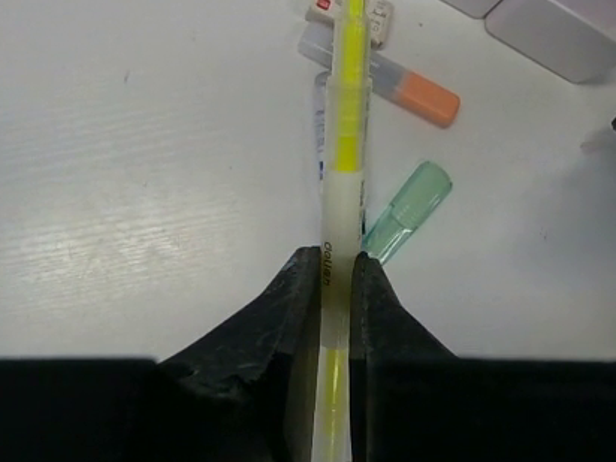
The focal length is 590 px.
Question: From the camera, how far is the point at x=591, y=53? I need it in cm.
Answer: Its depth is about 38.0 cm.

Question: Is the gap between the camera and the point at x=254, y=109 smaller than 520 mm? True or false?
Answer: True

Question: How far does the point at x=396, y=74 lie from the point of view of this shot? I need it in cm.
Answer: Its depth is about 39.1 cm.

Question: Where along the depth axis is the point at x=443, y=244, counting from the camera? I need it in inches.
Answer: Roughly 15.8 in from the viewpoint.

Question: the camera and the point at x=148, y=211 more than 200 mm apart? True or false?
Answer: True

